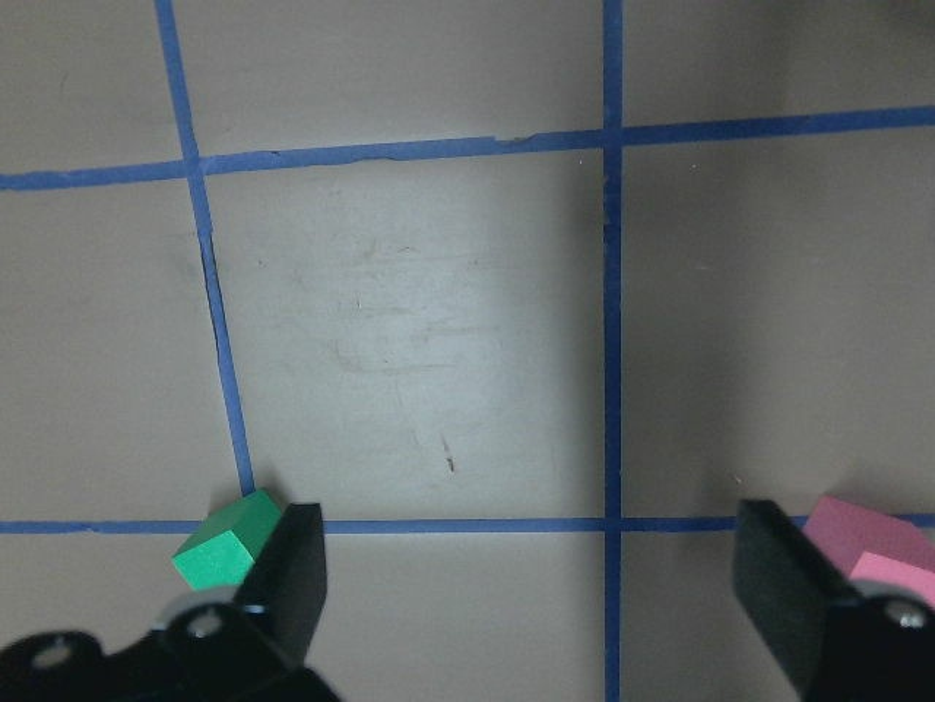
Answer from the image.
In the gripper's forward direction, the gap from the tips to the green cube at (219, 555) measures 8.8 inches.
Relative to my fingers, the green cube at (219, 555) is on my left.
